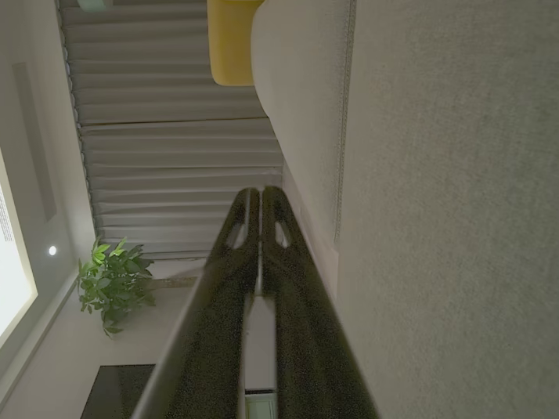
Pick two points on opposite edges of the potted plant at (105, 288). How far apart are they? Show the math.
True span ≈ 68.7 cm
Edge pixels: (81, 307), (144, 258)
Span in pixels = √((144 - 81)² + (307 - 258)²) = 80 px
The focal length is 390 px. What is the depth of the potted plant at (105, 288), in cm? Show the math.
Depth = focal length · true span / span in pixels = 390 · 68.7 / 80 = 334.9 cm
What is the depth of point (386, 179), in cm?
27.9
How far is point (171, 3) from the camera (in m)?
3.436
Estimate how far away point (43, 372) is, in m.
2.940
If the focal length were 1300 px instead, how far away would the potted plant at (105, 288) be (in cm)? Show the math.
Depth = focal length · true span / span in pixels = 1300 · 68.7 / 80 = 1116.4 cm
